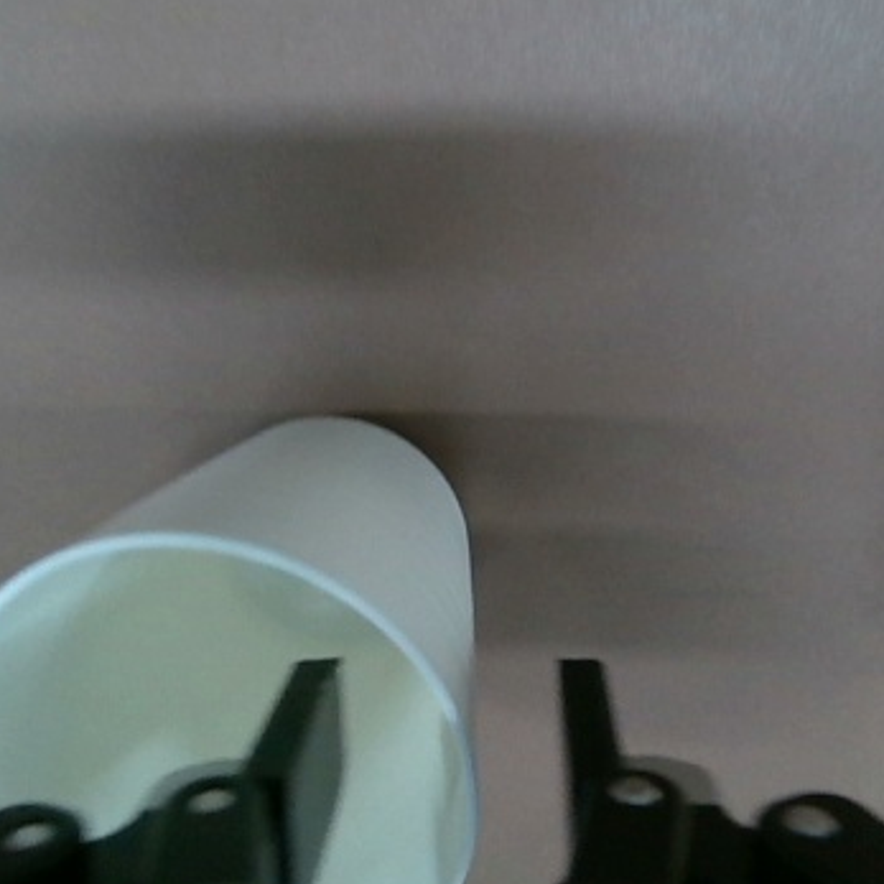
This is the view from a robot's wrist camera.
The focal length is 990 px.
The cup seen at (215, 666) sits 0.05 m from the gripper's fingertips.
